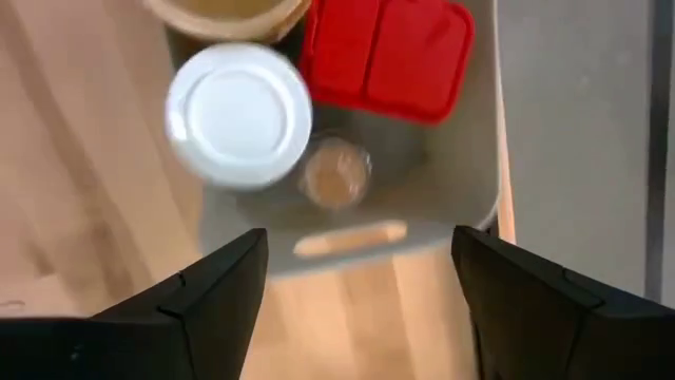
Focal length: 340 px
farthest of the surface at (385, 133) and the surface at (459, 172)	The surface at (385, 133)
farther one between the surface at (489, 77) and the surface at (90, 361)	The surface at (489, 77)
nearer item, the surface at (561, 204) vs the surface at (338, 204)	The surface at (338, 204)
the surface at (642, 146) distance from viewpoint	1158 mm
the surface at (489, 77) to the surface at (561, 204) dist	1272 mm
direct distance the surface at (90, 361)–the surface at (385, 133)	200 mm
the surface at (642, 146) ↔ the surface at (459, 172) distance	1401 mm
